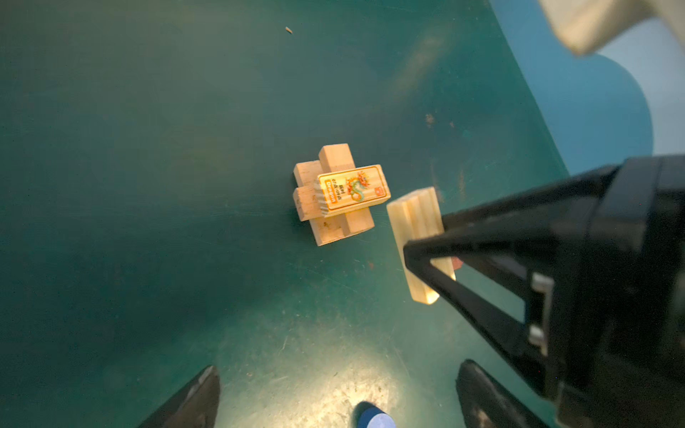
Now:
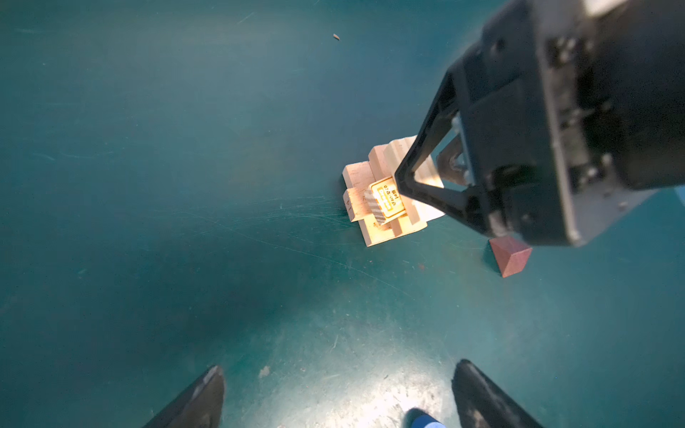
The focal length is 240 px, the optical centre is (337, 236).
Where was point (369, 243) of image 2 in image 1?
[320, 242]
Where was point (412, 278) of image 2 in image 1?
[362, 276]
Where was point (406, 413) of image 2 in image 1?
[354, 407]
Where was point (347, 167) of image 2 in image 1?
[297, 165]
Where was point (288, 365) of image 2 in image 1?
[233, 371]
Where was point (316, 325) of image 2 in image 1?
[263, 328]
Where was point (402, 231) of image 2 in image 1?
[351, 230]
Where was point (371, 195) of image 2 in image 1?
[320, 191]
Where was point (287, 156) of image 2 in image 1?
[234, 151]
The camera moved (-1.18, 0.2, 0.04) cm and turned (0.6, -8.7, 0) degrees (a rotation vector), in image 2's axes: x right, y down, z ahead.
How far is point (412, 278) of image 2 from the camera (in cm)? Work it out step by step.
Match in image 1: (362, 276)
Lens distortion: small
Corrected for the turn = (362, 276) rotated by (-0.6, 8.7, 0) degrees = (400, 280)
Shift in x = 400 - 412 = -12 px
Pixels from centre = 400 - 337 = 63 px
Depth = (focal length · move right - pixels from centre · move ahead) / shift = (240 · (-1.18) - 63 · 0.04) / (-12) = (-283.2 - 2.52) / (-12) = -285.72 / (-12) = 23.8 cm
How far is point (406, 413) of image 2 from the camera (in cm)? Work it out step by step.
Match in image 1: (354, 407)
Lens distortion: small, but non-square pixels can throw off triangulation
Depth by eye ≈ 20.2 cm
